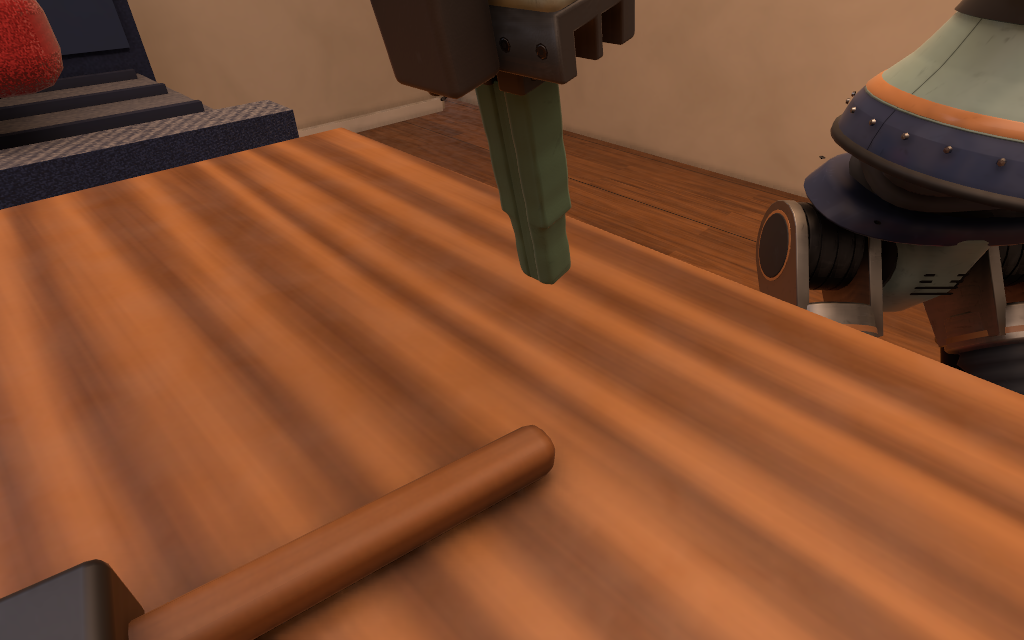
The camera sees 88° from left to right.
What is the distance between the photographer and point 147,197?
0.495 meters

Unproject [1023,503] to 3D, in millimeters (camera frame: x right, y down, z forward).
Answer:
(229, 82, 238)

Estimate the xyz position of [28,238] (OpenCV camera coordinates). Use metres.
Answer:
(-0.390, -0.066, 0.429)

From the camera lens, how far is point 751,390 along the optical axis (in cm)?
29.5

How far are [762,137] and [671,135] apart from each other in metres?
0.463

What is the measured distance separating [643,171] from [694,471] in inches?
103.83

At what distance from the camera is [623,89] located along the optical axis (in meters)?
2.843

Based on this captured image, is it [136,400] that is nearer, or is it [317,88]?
[136,400]

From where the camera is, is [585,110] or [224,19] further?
[585,110]

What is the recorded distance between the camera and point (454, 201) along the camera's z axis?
1.623 ft

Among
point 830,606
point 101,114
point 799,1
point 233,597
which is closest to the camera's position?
point 233,597

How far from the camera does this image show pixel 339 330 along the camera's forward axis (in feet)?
1.100

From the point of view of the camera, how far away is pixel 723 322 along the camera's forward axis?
346mm

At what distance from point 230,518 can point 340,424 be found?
6.3 centimetres

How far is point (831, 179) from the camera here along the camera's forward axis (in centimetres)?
70.9

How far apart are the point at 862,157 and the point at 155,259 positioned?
0.666 meters

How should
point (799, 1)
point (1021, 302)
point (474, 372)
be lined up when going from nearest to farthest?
point (474, 372) < point (1021, 302) < point (799, 1)

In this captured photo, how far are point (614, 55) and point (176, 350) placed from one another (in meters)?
2.943

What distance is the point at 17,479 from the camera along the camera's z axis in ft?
0.799

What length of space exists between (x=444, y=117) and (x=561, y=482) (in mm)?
3488

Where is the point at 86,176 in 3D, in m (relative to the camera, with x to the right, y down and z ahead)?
(-0.901, -0.304, 1.127)

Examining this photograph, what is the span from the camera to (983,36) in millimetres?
479
